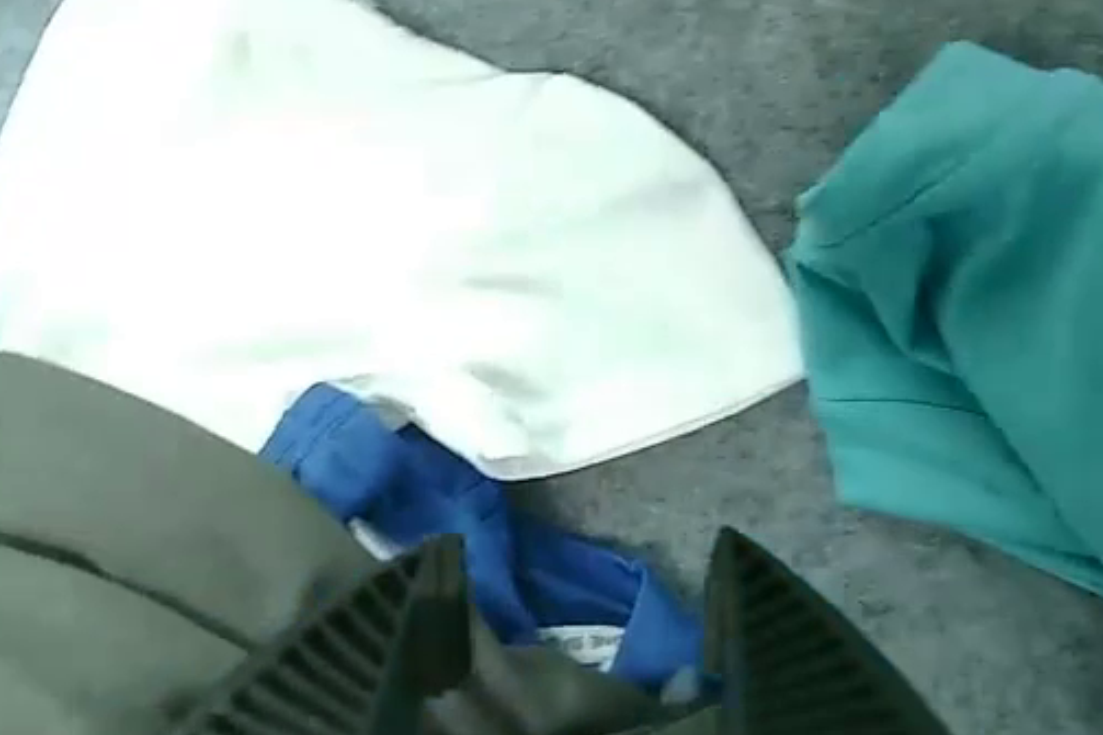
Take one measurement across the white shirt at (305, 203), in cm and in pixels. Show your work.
Physical size ≈ 20.7 cm
Edges: (20, 88), (772, 393)
Apparent size = √((772 − 20)² + (393 − 88)²) = 811 px
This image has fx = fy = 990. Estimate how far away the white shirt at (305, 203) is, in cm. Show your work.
Distance from the camera = focal length × physical size ÷ apparent size = 990 × 20.7 ÷ 811 = 25.3 cm
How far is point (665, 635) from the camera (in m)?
0.25
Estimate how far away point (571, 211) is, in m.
0.25
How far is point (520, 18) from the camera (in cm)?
26.4
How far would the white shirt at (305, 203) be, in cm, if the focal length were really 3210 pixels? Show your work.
Distance from the camera = focal length × physical size ÷ apparent size = 3210 × 20.7 ÷ 811 = 81.9 cm
